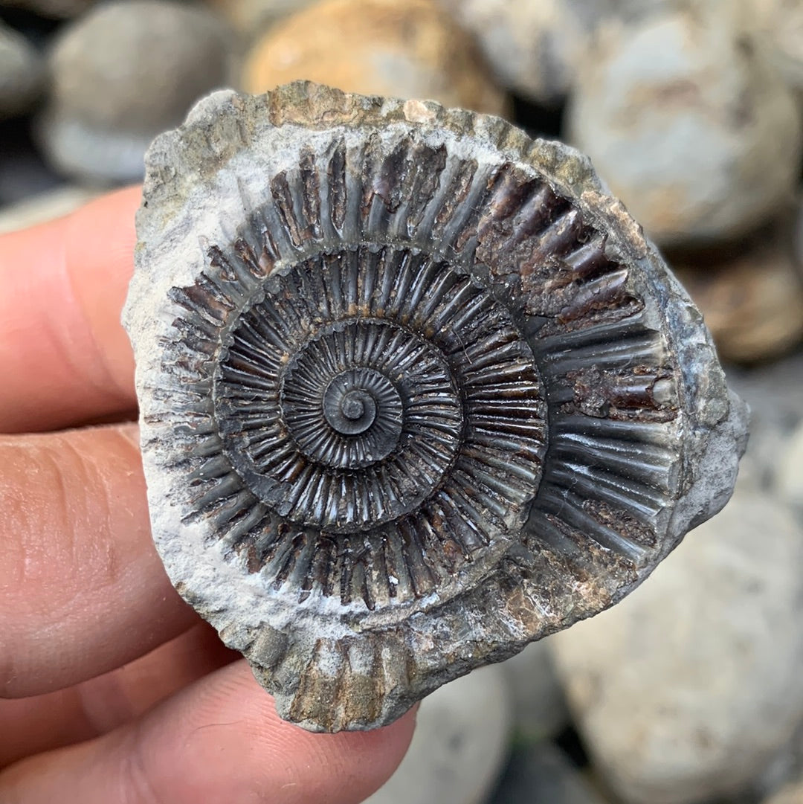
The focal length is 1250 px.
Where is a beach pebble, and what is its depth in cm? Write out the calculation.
Location: (535, 693)
Edges: (528, 645), (543, 738)
Apparent span = √((543 − 528)² + (738 − 645)²) = 94 px
Physical span ≈ 2.0 cm
Distance from the camera = focal length × physical span ÷ apparent span = 1250 × 2.0 ÷ 94 = 26.6 cm
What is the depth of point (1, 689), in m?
0.175
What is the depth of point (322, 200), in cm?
16.5
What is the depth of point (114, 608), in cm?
17.9
